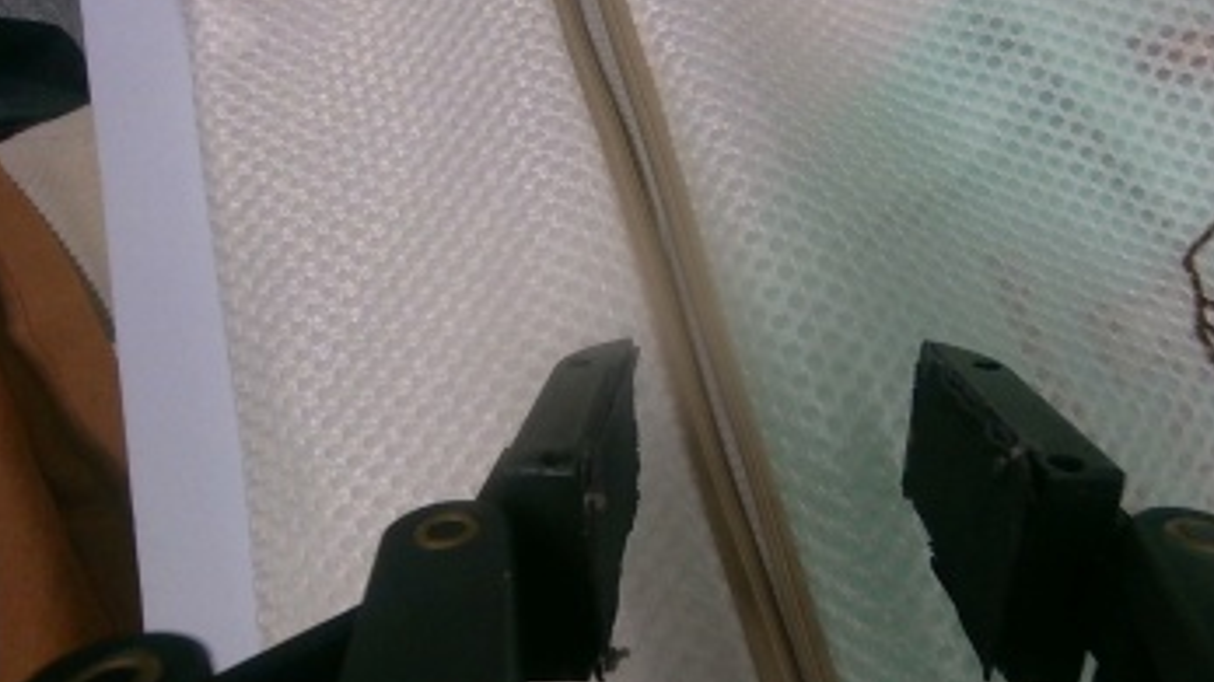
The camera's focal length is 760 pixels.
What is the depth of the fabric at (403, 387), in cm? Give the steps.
Real size ≈ 8.0 cm
Edge pixels: (241, 429), (662, 322)
Size in pixels = √((662 - 241)² + (429 - 322)²) = 434 px
Distance = focal length × real size / size in pixels = 760 × 8.0 / 434 = 14.0 cm
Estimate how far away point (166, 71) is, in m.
0.159
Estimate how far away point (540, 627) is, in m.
0.076
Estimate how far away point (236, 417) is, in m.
0.141
